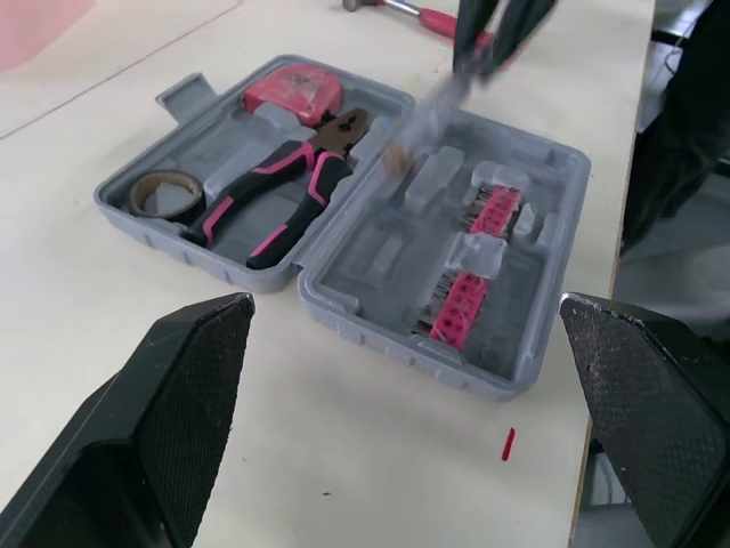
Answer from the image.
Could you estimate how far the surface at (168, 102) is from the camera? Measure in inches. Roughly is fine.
11 inches
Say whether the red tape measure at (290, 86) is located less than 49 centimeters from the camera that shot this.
yes
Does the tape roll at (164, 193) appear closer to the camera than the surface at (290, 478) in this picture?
no
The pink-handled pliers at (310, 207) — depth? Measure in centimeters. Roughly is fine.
25 centimeters
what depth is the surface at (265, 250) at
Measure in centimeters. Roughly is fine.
23 centimeters
